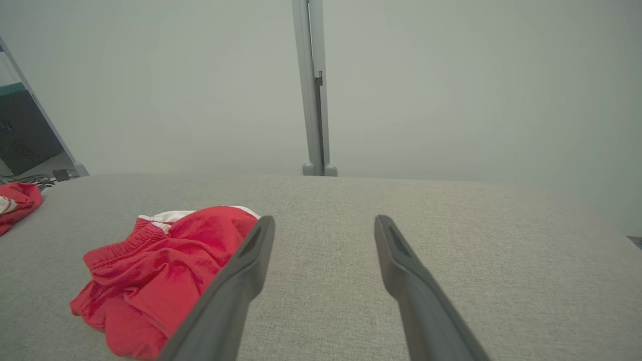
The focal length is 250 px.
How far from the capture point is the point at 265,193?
41.1 cm

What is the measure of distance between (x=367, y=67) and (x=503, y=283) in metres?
0.547

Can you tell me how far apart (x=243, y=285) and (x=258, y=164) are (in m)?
0.798

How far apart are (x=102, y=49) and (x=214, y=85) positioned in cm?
35.2

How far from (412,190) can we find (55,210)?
615 mm

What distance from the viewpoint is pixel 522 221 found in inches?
12.56

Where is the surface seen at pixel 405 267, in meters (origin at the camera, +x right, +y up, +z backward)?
(0.027, -0.022, -0.079)

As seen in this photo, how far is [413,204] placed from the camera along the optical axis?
1.192 feet

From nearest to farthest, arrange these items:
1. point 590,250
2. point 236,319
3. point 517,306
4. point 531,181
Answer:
point 236,319
point 517,306
point 590,250
point 531,181

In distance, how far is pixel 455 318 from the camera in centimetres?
6.2

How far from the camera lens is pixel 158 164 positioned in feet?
2.982

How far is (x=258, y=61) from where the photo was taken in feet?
2.132

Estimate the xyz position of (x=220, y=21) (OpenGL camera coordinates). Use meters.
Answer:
(-0.249, 0.449, -0.611)

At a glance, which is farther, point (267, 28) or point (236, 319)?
point (267, 28)

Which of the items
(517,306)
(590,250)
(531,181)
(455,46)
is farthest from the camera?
(531,181)

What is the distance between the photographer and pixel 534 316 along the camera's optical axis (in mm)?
212

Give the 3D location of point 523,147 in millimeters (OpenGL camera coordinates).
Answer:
(527, 138, -627)

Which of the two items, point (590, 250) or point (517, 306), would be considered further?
point (590, 250)

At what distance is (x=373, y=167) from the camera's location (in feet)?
2.466

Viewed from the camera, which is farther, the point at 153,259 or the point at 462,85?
the point at 462,85

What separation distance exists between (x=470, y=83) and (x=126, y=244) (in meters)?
0.719

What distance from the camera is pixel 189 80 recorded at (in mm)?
711

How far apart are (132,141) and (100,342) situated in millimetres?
870
